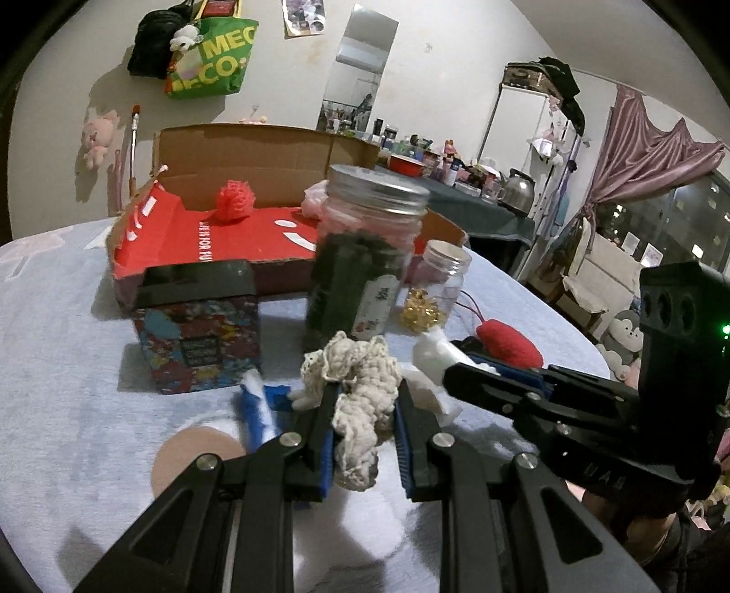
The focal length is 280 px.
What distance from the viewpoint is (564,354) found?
28.8 cm

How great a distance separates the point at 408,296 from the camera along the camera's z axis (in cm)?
23.2

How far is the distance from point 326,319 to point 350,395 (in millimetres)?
62

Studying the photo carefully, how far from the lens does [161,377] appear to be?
11.9cm

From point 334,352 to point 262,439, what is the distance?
53 millimetres

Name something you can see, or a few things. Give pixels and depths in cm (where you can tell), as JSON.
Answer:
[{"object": "cream crocheted toy", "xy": [361, 402], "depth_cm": 9.7}, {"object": "red net ball", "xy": [234, 201]}, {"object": "patterned small box", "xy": [199, 329], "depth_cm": 11.7}]

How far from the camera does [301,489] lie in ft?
0.216

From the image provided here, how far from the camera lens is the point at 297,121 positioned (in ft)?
3.350

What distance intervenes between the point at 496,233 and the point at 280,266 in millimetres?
1309

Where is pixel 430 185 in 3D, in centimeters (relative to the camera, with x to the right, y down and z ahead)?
(25.9, -51.5, 100.7)

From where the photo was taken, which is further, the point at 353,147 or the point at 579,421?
the point at 353,147

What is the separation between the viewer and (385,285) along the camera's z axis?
143 millimetres

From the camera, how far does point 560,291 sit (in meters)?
1.800

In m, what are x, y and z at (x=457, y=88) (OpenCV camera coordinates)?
(0.562, -1.391, 1.223)

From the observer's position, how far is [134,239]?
0.185 meters

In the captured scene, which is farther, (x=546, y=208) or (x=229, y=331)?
(x=546, y=208)

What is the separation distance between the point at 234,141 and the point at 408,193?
332 millimetres

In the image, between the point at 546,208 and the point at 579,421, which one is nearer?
the point at 579,421
